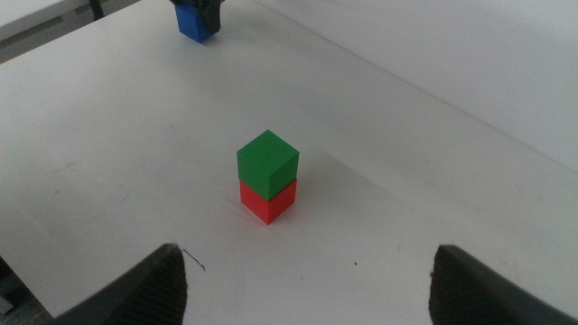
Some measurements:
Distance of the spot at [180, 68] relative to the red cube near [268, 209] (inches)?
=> 12.5in
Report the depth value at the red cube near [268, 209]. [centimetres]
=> 49.0cm
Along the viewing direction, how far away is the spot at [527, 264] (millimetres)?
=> 515mm
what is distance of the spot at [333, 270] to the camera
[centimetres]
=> 48.4cm
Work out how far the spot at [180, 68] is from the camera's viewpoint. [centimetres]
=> 67.1cm
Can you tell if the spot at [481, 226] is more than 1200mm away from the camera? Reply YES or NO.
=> NO
